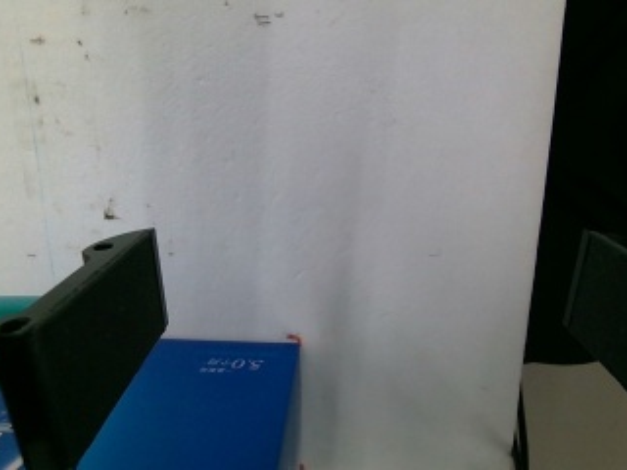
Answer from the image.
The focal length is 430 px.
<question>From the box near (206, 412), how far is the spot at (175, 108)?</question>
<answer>Going straight from the box near (206, 412) to the spot at (175, 108) covers 16.4 centimeters.</answer>
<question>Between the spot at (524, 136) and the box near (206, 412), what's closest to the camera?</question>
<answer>The spot at (524, 136) and the box near (206, 412) differ in depth, and the closer of them is the box near (206, 412).</answer>
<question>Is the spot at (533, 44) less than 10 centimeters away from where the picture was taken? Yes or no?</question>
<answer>No.</answer>
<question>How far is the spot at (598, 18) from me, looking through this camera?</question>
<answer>The distance between the lens and the spot at (598, 18) is 29.4 centimeters.</answer>
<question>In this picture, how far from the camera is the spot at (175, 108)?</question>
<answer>The depth of the spot at (175, 108) is 24.4 centimeters.</answer>
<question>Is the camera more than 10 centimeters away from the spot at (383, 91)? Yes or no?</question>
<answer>Yes.</answer>
